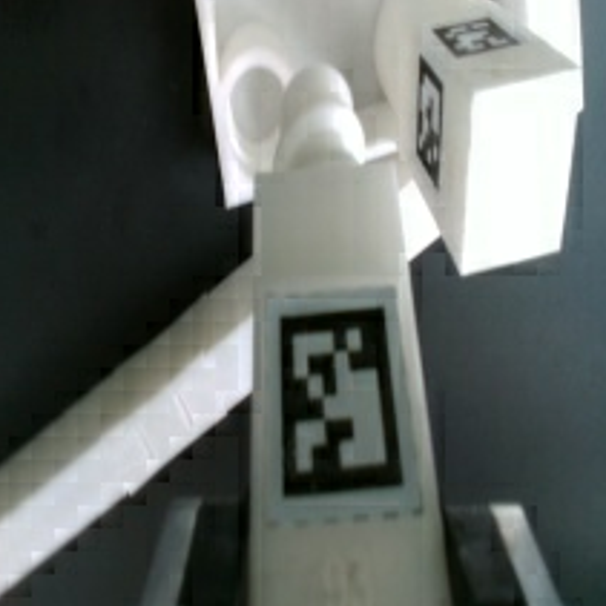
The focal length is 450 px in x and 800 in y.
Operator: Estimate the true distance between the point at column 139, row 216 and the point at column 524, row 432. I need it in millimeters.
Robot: Roughly 231 mm.
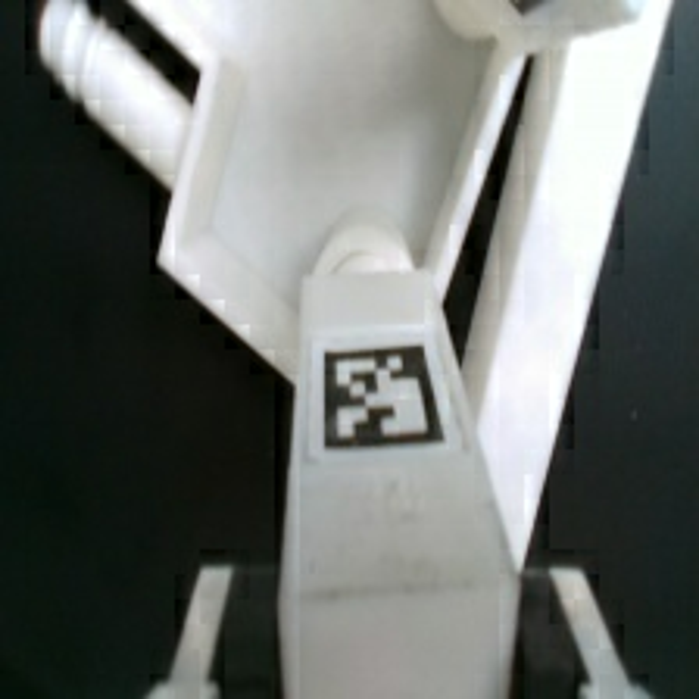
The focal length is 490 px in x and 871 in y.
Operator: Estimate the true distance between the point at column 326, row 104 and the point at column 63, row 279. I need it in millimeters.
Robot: Roughly 94 mm.
